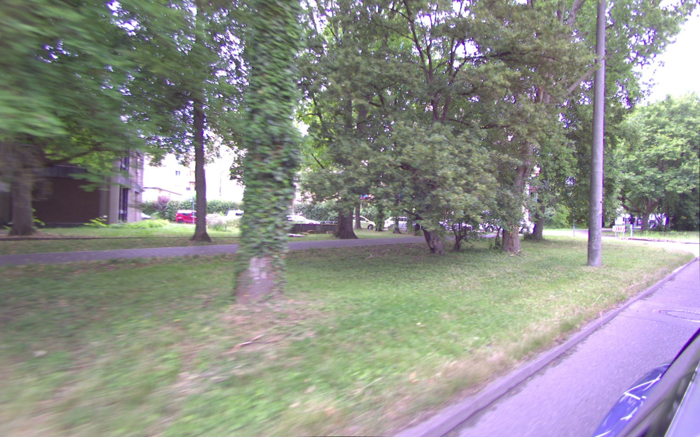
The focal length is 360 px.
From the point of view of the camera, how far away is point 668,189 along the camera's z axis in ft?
124

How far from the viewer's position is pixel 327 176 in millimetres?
8175

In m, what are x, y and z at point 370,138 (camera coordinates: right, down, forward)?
(0.60, -1.79, 8.84)

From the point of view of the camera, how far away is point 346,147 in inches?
336

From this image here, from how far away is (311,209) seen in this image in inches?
382

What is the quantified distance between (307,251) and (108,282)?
271 inches

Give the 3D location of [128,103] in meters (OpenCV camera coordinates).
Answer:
(-2.62, -1.28, 4.37)

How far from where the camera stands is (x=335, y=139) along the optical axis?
353 inches

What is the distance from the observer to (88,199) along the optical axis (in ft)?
68.8

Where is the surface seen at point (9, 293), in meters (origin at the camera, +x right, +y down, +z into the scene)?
(-5.70, 1.30, 6.15)

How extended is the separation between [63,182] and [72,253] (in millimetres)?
12951

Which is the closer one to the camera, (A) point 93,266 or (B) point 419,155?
(B) point 419,155

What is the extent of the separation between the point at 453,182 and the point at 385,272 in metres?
2.86

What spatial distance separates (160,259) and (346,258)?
5.49 meters

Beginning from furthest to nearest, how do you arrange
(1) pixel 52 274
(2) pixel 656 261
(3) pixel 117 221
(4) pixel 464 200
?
(3) pixel 117 221 → (2) pixel 656 261 → (1) pixel 52 274 → (4) pixel 464 200

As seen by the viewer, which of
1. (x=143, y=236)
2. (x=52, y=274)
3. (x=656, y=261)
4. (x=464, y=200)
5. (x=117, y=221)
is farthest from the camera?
(x=117, y=221)

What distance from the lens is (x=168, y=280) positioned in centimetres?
739

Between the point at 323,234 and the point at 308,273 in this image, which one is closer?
the point at 308,273

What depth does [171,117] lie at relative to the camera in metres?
5.69

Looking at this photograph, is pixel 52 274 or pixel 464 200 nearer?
pixel 464 200

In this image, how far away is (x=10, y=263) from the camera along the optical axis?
805 centimetres

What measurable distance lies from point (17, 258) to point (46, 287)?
4522 mm

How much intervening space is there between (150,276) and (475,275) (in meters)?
7.26
